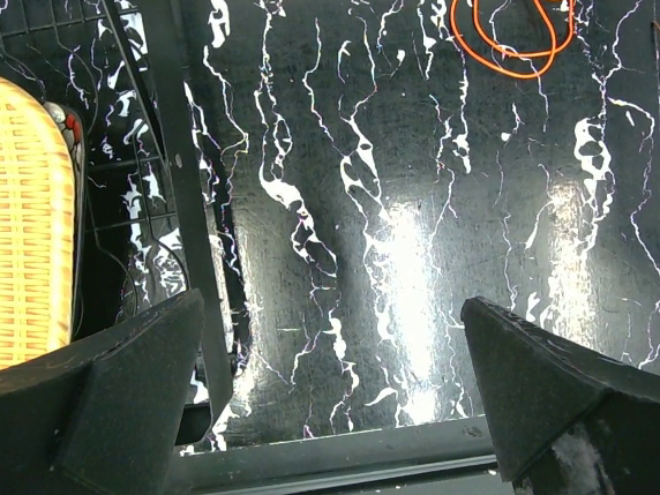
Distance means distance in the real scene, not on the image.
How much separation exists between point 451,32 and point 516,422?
0.897 feet

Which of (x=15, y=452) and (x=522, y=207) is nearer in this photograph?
(x=15, y=452)

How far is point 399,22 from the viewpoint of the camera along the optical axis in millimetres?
300

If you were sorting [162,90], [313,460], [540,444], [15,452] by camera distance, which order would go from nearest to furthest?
[15,452]
[540,444]
[162,90]
[313,460]

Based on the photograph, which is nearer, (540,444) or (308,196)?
(540,444)

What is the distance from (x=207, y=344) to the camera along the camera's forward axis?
246 mm

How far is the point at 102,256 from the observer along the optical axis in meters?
0.305

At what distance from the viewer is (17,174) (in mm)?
246

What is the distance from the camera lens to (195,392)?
1.012 feet

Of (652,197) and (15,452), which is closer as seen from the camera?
(15,452)

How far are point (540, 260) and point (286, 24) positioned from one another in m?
0.238

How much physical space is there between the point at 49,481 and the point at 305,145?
0.845 ft

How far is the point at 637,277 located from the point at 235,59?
0.321m

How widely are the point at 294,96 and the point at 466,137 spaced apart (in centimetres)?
12.0

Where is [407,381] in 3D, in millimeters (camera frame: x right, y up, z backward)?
(55, -95, -317)

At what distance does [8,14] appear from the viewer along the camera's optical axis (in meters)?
0.294

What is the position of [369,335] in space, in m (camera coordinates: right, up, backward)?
(0.028, -0.061, -0.314)

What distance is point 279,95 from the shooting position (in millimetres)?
301

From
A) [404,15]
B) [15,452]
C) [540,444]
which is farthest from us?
[404,15]

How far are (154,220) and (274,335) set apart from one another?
0.112 metres

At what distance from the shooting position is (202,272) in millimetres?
258

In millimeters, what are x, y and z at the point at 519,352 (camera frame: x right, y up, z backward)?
(45, -25, -105)

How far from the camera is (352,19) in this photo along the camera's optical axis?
0.981ft
